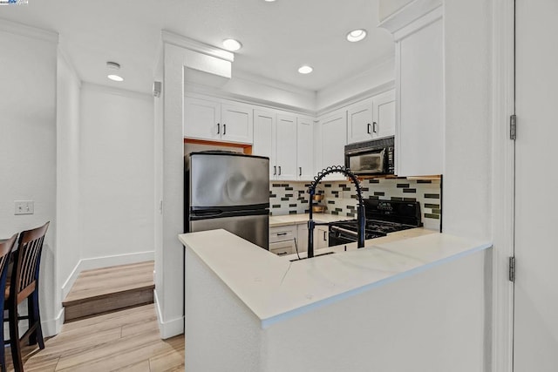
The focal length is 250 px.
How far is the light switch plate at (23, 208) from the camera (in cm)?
202.3
